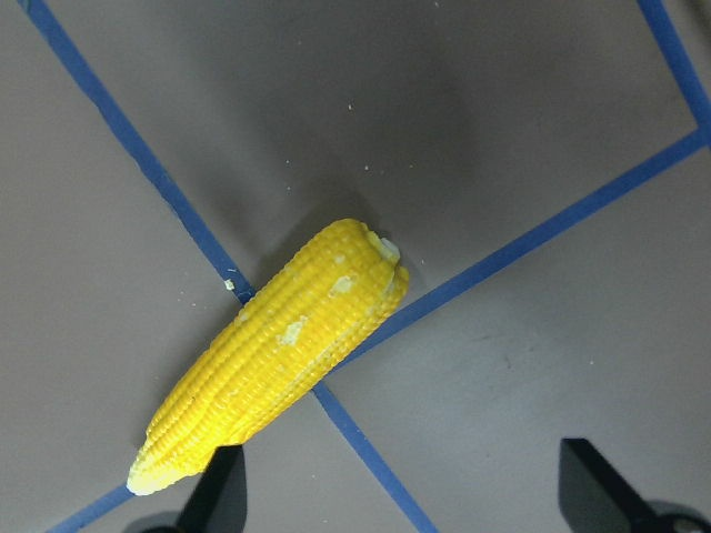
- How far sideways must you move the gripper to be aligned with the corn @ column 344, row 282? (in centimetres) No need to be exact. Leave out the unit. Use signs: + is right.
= -2
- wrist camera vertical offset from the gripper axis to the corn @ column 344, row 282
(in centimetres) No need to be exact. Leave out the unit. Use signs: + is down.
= -4
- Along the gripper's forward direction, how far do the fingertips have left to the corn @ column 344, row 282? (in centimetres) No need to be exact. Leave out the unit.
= 7
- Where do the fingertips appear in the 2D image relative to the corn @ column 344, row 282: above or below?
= below
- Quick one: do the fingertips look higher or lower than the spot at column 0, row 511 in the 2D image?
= higher
